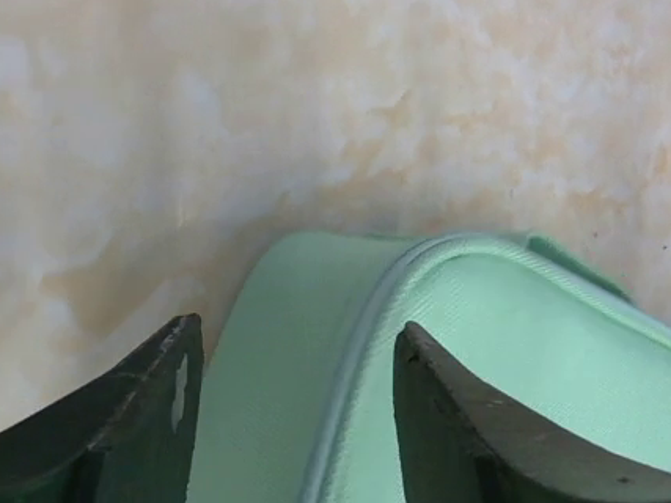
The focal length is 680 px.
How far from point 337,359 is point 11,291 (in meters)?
0.109

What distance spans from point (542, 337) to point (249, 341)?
9.9cm

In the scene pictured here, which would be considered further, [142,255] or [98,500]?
[142,255]

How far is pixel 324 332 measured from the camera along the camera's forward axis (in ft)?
0.667

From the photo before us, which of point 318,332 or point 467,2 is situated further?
point 467,2

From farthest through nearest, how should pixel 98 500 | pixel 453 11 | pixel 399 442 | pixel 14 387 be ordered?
1. pixel 453 11
2. pixel 14 387
3. pixel 399 442
4. pixel 98 500

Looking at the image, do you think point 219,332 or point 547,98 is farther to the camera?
point 547,98

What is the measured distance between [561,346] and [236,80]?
0.151m

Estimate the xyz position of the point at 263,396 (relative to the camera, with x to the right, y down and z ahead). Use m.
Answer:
(-0.023, 0.046, 0.214)

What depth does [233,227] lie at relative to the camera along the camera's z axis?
260 millimetres

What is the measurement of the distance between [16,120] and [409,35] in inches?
6.81

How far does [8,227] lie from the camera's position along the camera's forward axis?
0.212 m

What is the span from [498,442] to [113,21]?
201 mm

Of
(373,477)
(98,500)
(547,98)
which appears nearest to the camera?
(98,500)

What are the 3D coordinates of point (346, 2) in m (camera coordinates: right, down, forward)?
(0.004, -0.104, 0.285)

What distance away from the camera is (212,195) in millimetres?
254

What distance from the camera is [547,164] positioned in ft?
1.202

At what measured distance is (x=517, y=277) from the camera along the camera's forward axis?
0.220 meters

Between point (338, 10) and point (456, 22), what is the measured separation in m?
0.069

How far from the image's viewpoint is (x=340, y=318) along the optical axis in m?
0.201

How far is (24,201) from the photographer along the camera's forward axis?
0.215m

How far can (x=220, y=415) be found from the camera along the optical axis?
22.9cm

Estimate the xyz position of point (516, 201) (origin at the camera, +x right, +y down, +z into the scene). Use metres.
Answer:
(0.092, -0.025, 0.353)
